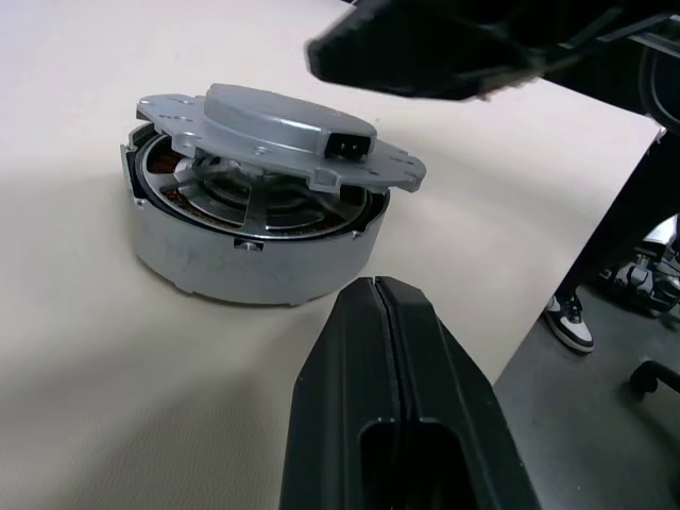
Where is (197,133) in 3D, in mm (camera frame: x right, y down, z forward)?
(-39, -34, 114)

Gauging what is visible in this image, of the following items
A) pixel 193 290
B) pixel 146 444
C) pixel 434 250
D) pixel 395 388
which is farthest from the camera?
pixel 434 250

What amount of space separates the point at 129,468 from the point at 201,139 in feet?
0.27

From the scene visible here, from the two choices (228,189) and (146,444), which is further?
(228,189)

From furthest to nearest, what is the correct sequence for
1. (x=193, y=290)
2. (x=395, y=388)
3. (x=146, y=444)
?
1. (x=193, y=290)
2. (x=146, y=444)
3. (x=395, y=388)

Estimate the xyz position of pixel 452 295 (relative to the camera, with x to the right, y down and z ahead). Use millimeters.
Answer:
(42, 14, 153)

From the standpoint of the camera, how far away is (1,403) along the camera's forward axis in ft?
0.30

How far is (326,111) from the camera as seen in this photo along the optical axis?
13.9 centimetres

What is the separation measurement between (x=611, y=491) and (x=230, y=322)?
1.01 metres

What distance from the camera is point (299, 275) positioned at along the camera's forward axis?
0.406 ft

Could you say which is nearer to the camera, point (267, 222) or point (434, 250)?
point (267, 222)

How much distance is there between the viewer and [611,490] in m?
0.82

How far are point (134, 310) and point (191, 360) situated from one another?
26mm

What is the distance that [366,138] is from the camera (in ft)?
0.40

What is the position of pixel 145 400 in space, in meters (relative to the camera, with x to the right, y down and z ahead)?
(-0.047, 0.034, 0.100)

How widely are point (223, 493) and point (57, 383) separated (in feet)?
0.16

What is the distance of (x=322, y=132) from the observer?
0.376ft

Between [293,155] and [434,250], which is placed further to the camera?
[434,250]

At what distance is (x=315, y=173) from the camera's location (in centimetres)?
11.1

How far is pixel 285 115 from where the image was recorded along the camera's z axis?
0.12 meters

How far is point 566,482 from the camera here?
812 mm

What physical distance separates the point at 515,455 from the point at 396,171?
0.296 feet

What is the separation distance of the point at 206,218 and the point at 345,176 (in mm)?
40
